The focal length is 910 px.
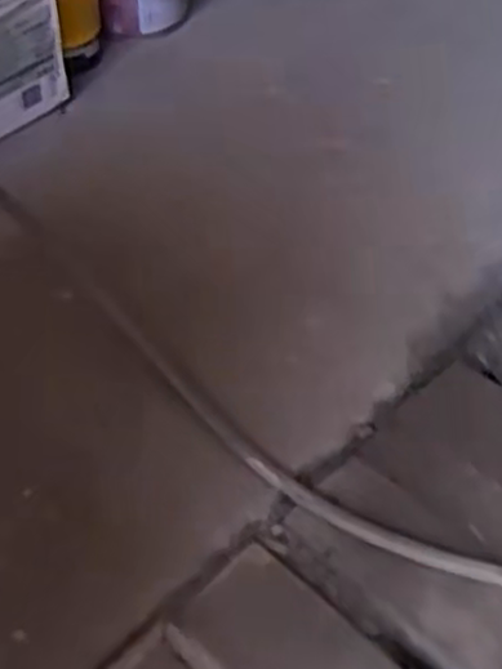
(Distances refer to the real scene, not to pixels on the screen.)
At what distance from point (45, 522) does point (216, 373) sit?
0.223 metres

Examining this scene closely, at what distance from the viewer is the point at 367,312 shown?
3.197 feet

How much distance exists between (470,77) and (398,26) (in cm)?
15.1

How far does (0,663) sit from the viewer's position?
28.49 inches

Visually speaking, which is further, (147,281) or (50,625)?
(147,281)

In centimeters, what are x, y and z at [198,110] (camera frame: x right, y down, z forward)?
(-7.1, -30.3, 120.1)

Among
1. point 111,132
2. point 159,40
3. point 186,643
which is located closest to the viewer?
point 186,643

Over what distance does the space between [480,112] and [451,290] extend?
351 mm

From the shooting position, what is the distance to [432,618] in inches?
29.63

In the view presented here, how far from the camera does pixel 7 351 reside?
93.9cm

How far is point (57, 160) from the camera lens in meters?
1.127

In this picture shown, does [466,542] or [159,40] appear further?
[159,40]

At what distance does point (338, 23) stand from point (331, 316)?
1.898 ft

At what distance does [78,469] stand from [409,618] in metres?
0.317

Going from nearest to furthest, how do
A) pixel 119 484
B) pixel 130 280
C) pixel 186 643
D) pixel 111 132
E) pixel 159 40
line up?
1. pixel 186 643
2. pixel 119 484
3. pixel 130 280
4. pixel 111 132
5. pixel 159 40

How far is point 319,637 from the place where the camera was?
72.8 centimetres

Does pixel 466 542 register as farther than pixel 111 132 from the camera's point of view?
No

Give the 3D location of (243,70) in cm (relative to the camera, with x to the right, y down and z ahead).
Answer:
(-1.0, -37.1, 124.6)

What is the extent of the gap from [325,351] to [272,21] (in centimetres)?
62.4

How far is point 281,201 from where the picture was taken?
1.078m

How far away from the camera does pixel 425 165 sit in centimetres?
112.7

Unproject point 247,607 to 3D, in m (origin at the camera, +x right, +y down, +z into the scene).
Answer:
(-0.004, 0.217, 0.748)

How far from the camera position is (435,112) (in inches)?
47.73
